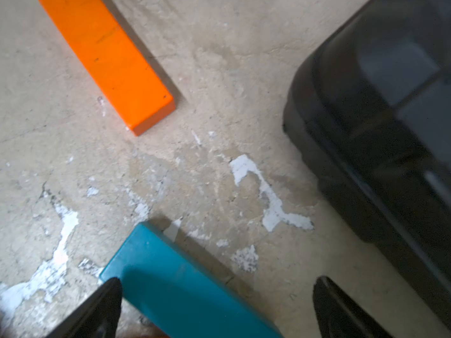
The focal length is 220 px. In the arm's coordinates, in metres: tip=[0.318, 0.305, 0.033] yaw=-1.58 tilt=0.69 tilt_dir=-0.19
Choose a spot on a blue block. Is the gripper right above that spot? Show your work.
Blue block: pixel (173, 290)
Going straight down, the gripper lands at: (215, 284)
Offset right in the picture ≈ -0.020 m
Offset up in the picture ≈ -0.002 m
Picture right, in the arm's axes = (cos(yaw), sin(yaw)) = (cos(-1.58), sin(-1.58)) = (-0.009, -1.000)
Picture up, in the arm's axes = (-sin(yaw), cos(yaw)) = (1.000, -0.009)
Move = offset right × picture right + offset up × picture up = -0.020 × (-0.009, -1.000) + (-0.002) × (1.000, -0.009) = (-0.002, 0.020) m
Goal = tip + move = (0.318, 0.305) + (-0.002, 0.020) = (0.316, 0.325) m
Distance to move = √((-0.002)² + 0.020²) = 0.02010 m
Lined up (within 0.02 m)? 0.02010 ≥ 0.02, so no
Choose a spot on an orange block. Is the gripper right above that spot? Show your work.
Orange block: pixel (120, 69)
Going straight down, the gripper lands at: (215, 284)
Offset right in the picture ≈ -0.054 m
Offset up in the picture ≈ 0.103 m
Picture right, in the arm's axes = (cos(yaw), sin(yaw)) = (cos(-1.58), sin(-1.58)) = (-0.009, -1.000)
Picture up, in the arm's axes = (-sin(yaw), cos(yaw)) = (1.000, -0.009)
Move = offset right × picture right + offset up × picture up = -0.054 × (-0.009, -1.000) + 0.103 × (1.000, -0.009) = (0.103, 0.053) m
Goal = tip + move = (0.318, 0.305) + (0.103, 0.053) = (0.421, 0.358) m
Distance to move = √(0.103² + 0.053²) = 0.116 m
Lined up (within 0.02 m)? 0.116 ≥ 0.02, so no
